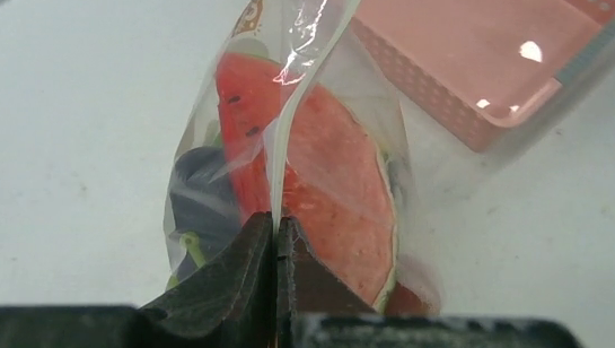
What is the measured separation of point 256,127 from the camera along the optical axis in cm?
16.0

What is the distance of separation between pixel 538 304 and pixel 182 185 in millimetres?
362

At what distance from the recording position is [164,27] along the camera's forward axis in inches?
21.65

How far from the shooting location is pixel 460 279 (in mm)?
431

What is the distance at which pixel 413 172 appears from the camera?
1.521 feet

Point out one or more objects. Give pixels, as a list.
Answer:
- bag (304, 116)

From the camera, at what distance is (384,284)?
0.167m

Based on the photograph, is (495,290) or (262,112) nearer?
(262,112)

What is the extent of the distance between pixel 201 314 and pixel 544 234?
1.402 ft

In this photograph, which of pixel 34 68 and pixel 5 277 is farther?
pixel 34 68

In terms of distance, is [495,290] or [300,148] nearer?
[300,148]

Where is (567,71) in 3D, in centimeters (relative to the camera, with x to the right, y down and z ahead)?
(20.8, -8.2, 39.3)

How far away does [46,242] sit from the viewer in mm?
483

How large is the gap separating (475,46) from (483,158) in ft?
0.395

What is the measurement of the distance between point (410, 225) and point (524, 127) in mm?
146

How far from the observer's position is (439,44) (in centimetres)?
50.4

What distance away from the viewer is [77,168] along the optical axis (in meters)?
0.505

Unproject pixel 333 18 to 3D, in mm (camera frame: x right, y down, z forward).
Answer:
(9, -52, 164)
